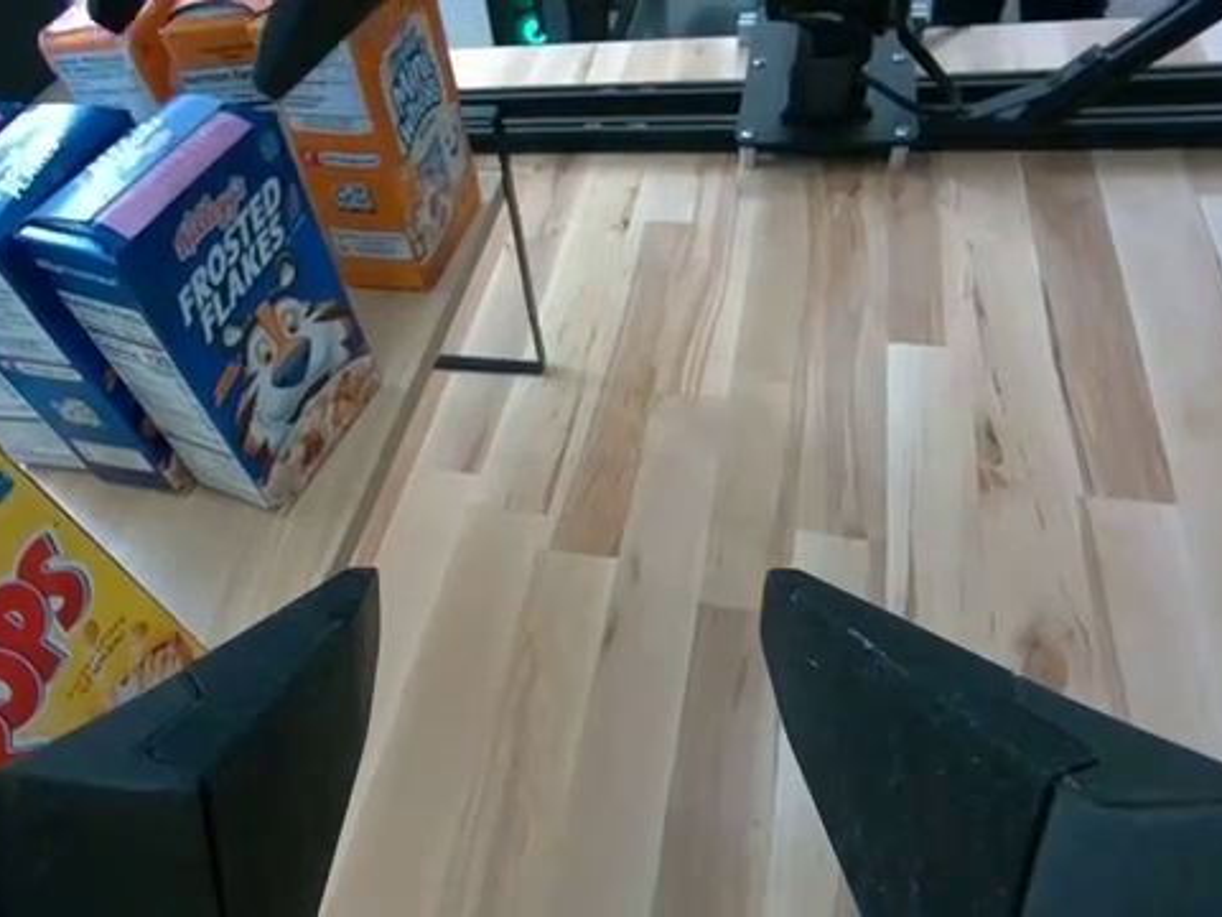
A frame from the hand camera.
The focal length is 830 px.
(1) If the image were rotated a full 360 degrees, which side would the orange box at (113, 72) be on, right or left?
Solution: left
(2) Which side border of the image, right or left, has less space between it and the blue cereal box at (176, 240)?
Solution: left
